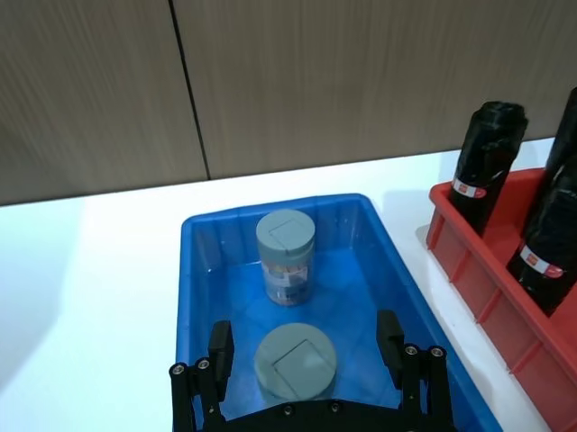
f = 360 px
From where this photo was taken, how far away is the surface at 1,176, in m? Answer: 0.420
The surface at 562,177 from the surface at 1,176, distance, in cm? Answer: 55.2
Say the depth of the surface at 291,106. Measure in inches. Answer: 17.4
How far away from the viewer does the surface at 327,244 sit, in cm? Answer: 36.5
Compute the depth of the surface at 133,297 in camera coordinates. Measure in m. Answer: 0.339
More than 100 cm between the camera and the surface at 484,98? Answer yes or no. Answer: No.
